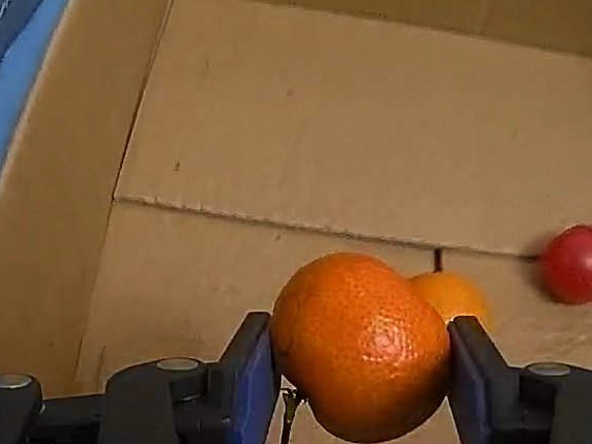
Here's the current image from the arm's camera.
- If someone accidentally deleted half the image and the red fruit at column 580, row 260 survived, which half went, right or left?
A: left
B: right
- A
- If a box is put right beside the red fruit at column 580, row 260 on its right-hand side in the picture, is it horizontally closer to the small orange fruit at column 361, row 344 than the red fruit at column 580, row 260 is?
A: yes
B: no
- B
